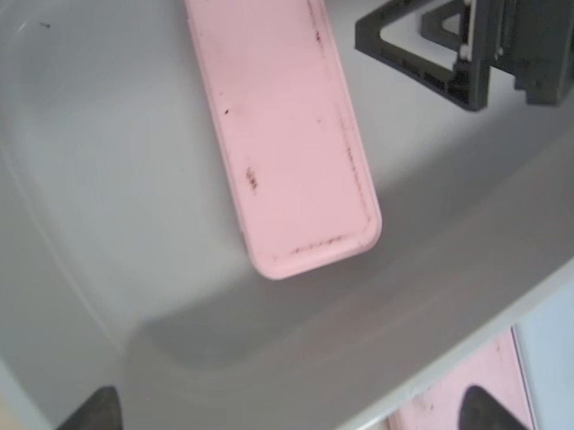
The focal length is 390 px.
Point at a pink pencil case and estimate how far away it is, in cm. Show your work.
Location: (301, 186)
Opposite edges: (215, 125), (347, 89)
Apparent size = sqrt((347 - 215)**2 + (125 - 89)**2) = 137 px
True size ~ 9.0 cm
Depth = focal length * true size / apparent size = 390 * 9.0 / 137 = 25.6 cm
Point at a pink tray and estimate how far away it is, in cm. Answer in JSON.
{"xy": [423, 426], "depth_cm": 24.2}
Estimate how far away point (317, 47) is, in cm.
26.2
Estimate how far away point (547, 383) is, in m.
0.26
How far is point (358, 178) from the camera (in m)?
0.26
